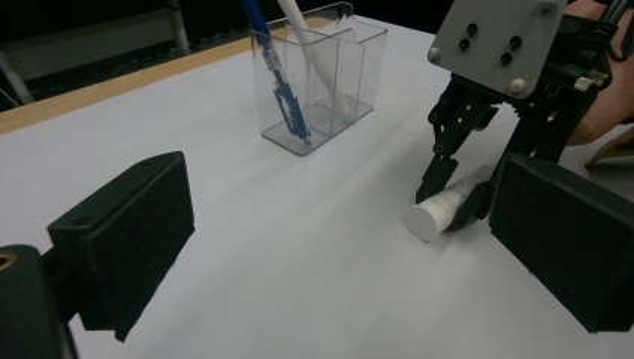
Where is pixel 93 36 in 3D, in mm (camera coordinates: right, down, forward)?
(-998, -639, 1436)

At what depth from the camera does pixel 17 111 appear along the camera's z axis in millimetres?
390

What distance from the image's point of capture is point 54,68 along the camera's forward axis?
138.4 cm

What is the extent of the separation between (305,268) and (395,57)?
1.285 feet

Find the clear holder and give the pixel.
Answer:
(329, 105)

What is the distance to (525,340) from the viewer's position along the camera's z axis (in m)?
0.18

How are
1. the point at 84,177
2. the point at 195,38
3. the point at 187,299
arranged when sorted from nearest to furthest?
the point at 187,299 → the point at 84,177 → the point at 195,38

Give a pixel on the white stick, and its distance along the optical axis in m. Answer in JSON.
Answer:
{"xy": [310, 53], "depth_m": 0.240}

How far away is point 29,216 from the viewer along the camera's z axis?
0.24m

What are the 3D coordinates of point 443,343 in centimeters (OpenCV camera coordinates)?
(7.0, 9.0, 17.8)

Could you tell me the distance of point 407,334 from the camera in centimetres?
18.1

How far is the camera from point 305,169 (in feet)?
0.95

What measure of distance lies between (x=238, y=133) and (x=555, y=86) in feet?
0.85

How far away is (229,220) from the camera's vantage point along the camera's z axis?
243mm

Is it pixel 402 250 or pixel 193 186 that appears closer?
pixel 402 250

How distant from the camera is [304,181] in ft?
0.91

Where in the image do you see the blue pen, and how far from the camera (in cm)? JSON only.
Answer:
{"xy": [278, 83], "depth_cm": 27.0}

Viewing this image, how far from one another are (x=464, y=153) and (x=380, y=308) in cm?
18.9

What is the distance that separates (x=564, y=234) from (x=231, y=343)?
0.545 ft

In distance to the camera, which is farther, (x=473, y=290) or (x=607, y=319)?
(x=473, y=290)
